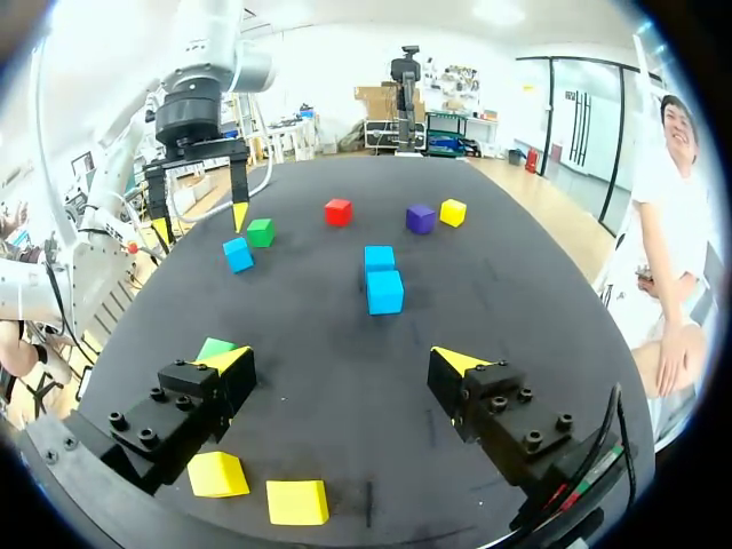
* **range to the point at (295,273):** 11.0 in.
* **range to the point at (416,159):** 25.6 in.
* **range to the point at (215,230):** 15.1 in.
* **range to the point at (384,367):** 7.2 in.
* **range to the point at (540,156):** 124.7 in.
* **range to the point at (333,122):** 142.9 in.
